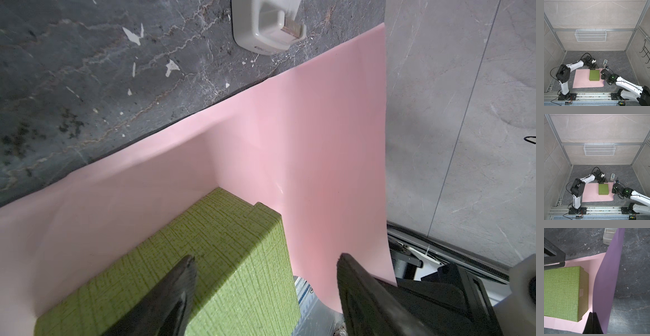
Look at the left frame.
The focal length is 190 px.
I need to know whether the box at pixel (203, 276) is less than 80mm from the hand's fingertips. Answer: yep
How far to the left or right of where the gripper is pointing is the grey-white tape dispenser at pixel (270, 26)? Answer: right by 4mm
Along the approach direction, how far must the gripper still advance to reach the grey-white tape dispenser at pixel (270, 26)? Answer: 106mm
